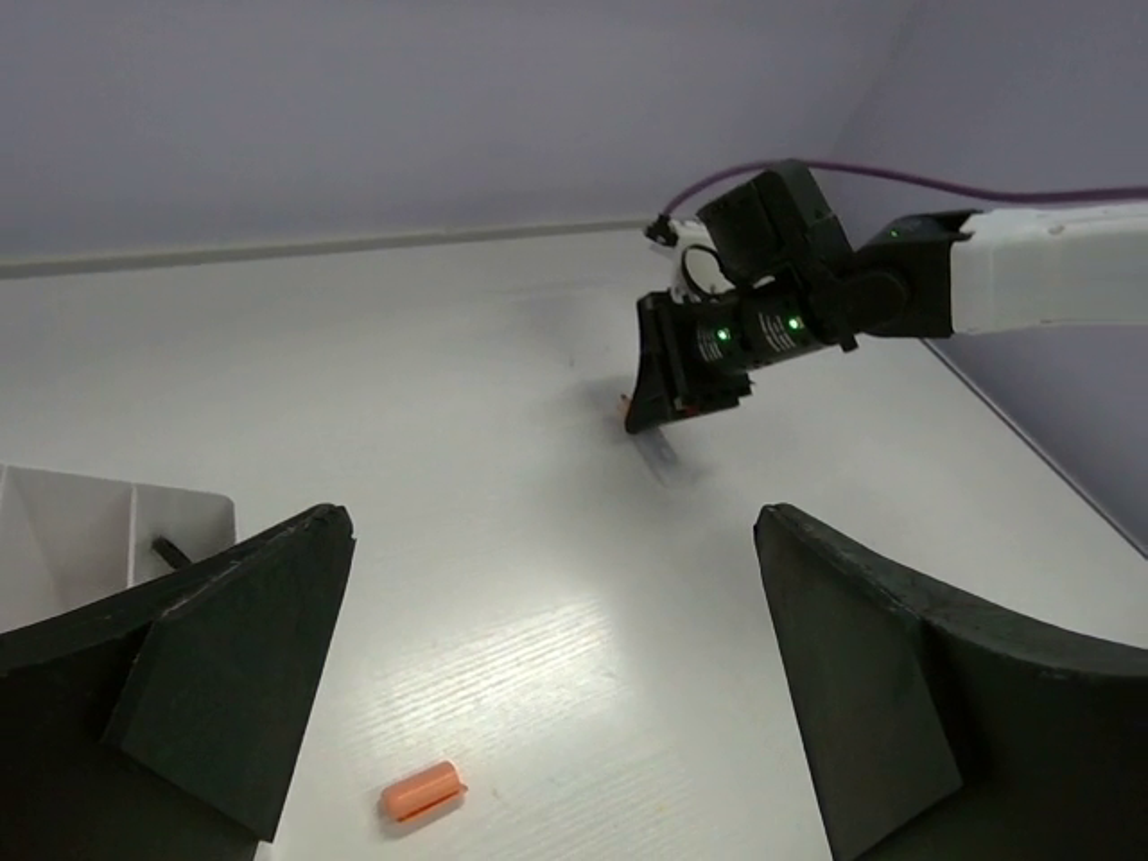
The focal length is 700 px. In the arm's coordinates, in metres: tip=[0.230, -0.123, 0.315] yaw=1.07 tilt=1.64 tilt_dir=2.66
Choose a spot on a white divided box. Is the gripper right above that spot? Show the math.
White divided box: at (78, 533)
Going straight down, the gripper lands at: (429, 859)
Gap right in the image ~ -0.209 m
Gap up in the image ~ 0.127 m
Image right, in the arm's axes = (cos(yaw), sin(yaw)) = (cos(1.07), sin(1.07)) = (0.480, 0.877)
Image up, in the arm's axes = (-sin(yaw), cos(yaw)) = (-0.877, 0.480)
Move = gap right * image right + gap up * image up = -0.209 * (0.480, 0.877) + 0.127 * (-0.877, 0.480) = (-0.212, -0.122) m
New position = tip + move = (0.230, -0.123) + (-0.212, -0.122) = (0.018, -0.245) m
Length of the move = sqrt((-0.212)**2 + (-0.122)**2) = 0.245 m
Lined up (within 0.02 m)? 0.245 >= 0.02, so no
